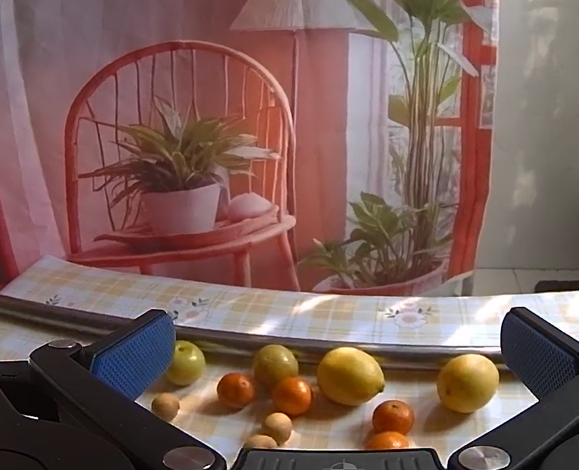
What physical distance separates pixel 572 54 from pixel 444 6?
2.087 ft

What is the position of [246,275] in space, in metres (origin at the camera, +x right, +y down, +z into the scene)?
(-0.083, 0.078, 0.957)

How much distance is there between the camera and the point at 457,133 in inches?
40.42

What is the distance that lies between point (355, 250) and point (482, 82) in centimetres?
46.4

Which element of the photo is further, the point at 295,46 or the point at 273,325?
the point at 295,46

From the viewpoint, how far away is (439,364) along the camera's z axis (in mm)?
482

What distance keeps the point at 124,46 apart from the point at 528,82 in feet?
3.775

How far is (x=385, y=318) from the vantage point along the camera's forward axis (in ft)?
1.951

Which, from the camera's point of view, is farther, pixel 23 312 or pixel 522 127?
pixel 522 127

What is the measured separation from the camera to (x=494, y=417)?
1.390 ft

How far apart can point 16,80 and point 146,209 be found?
31.2 cm

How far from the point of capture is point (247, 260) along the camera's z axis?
948 mm

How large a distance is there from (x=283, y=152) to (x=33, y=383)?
0.839 m

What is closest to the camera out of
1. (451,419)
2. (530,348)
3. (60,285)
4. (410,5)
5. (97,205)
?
(530,348)

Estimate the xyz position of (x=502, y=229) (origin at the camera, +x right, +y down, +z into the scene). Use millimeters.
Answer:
(685, -9, 1520)

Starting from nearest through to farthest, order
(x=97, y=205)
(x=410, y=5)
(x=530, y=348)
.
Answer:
(x=530, y=348) → (x=97, y=205) → (x=410, y=5)

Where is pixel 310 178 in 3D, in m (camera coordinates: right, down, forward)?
(0.040, -0.106, 0.949)

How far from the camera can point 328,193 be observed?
97.9 cm

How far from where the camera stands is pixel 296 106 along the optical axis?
2.859 ft

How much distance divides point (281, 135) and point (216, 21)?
23.6 cm

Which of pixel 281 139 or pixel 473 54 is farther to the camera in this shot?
pixel 473 54

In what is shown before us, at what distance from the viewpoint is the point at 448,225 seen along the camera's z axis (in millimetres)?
1110

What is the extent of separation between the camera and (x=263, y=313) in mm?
623
